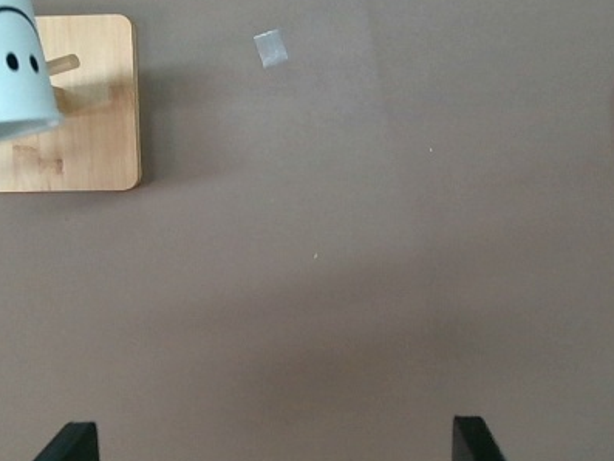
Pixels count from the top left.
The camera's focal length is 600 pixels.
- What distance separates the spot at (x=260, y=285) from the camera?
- Roughly 57.2 cm.
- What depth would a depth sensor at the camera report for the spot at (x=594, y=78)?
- Roughly 53.7 cm.
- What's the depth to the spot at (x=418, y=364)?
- Roughly 57.7 cm.
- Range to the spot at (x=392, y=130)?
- Roughly 54.9 cm.
